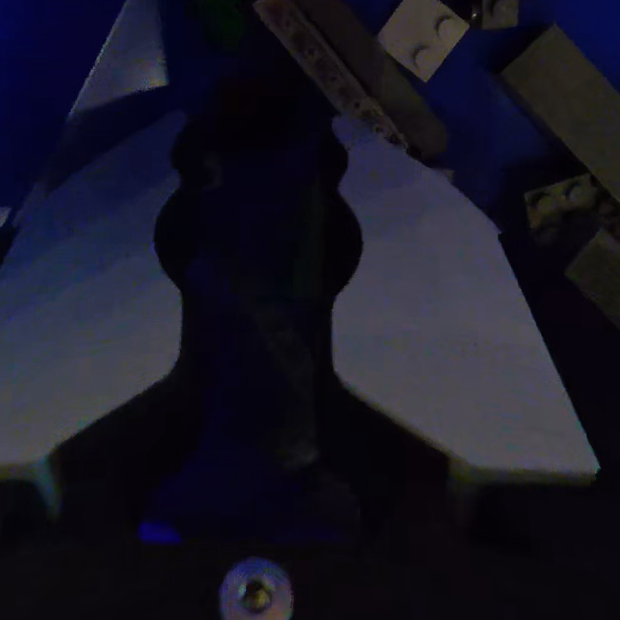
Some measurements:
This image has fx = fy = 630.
From the viewpoint of this photo, pixel (134, 394) is 0.071 m away.
Looking through the camera, pixel (86, 51) is about 0.113 m away.
Of the pair pixel (454, 36) and pixel (292, 322), the one farther out is pixel (292, 322).
The z-distance from the camera to pixel (202, 490) is 0.176 m.
Pixel (262, 398) sits 0.174 m from the camera.
Pixel (2, 243) lies at roughly 0.087 m from the camera.
